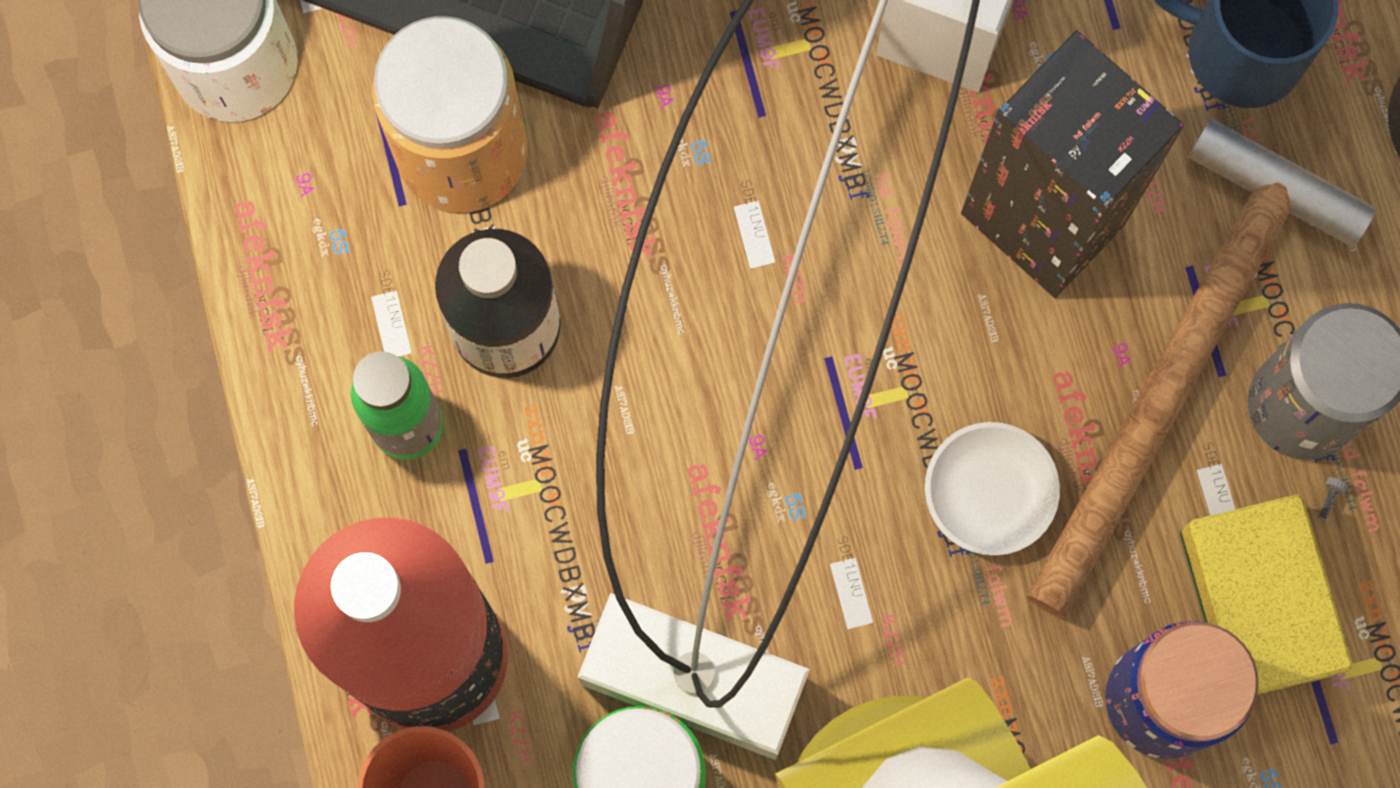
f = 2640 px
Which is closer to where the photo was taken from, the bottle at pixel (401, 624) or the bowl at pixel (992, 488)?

The bottle is closer to the camera.

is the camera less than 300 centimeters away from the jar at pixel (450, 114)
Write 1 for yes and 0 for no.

1

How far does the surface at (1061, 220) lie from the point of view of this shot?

Around 143 centimeters.

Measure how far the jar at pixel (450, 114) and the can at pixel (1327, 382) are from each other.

Roughly 50 centimeters in a straight line.

